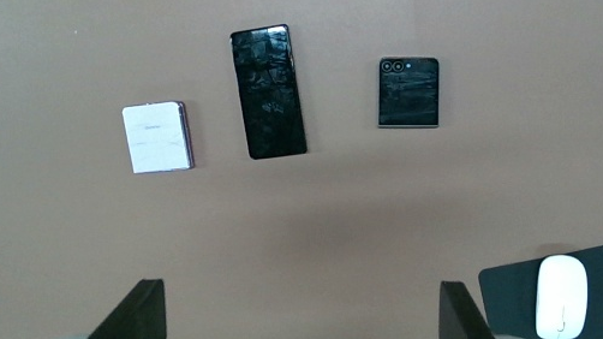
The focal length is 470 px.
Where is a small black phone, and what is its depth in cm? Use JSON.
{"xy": [263, 61], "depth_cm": 55.7}
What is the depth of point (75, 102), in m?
0.586
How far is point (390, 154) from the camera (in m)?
0.570
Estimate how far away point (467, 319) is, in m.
0.124
